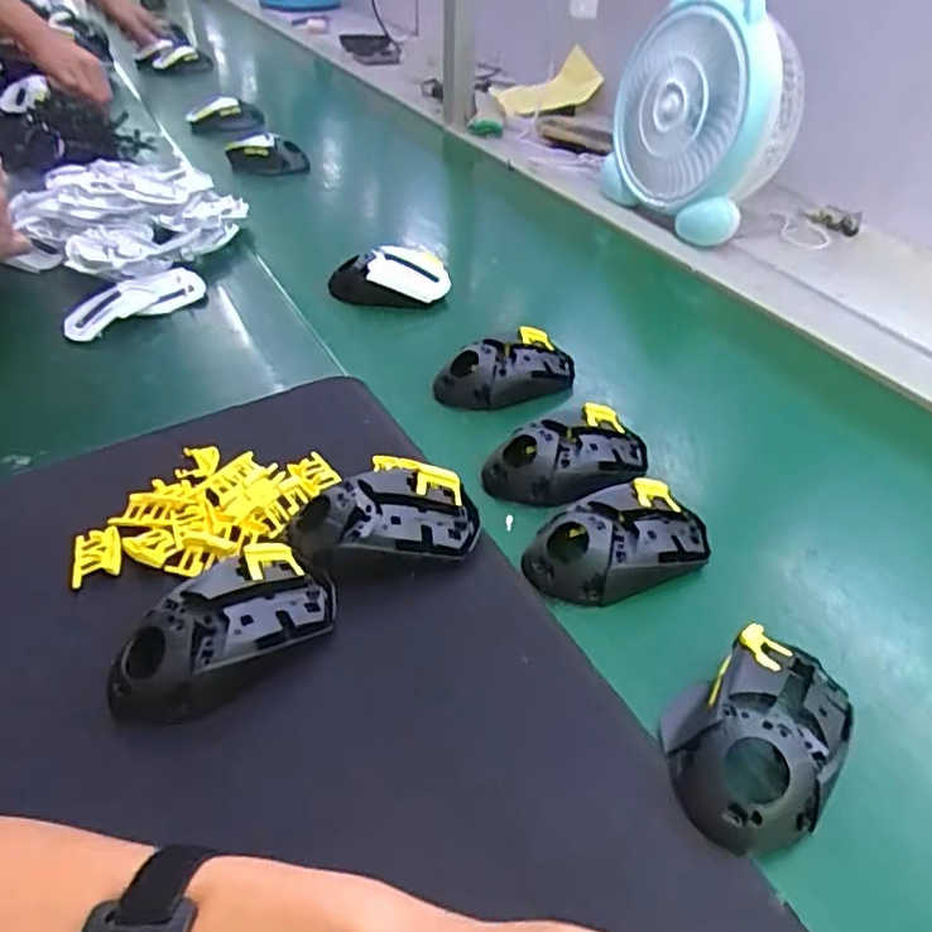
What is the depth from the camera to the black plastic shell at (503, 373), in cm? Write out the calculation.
Edges: (433, 394), (571, 357)
True size parallel to the image plane ≈ 11.8 cm
Apparent size = √((571 − 433)² + (394 − 357)²) = 143 px
Focal length ≈ 720 px
Distance = focal length × true size ÷ apparent size = 720 × 11.8 ÷ 143 = 59.4 cm
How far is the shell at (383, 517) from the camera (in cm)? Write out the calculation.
Edges: (288, 525), (481, 528)
True size parallel to the image plane ≈ 11.5 cm
Apparent size = √((481 − 288)² + (528 − 525)²) = 193 px
Distance = focal length × true size ÷ apparent size = 720 × 11.5 ÷ 193 = 42.9 cm
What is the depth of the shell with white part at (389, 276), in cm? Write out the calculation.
Edges: (328, 280), (451, 285)
True size parallel to the image plane ≈ 12.1 cm
Apparent size = √((451 − 328)² + (285 − 280)²) = 123 px
Distance = focal length × true size ÷ apparent size = 720 × 12.1 ÷ 123 = 70.8 cm
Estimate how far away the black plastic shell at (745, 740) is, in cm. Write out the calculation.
Edges: (831, 676), (692, 825)
True size parallel to the image plane ≈ 9.6 cm
Apparent size = √((831 − 692)² + (825 − 676)²) = 204 px
Distance = focal length × true size ÷ apparent size = 720 × 9.6 ÷ 204 = 33.9 cm
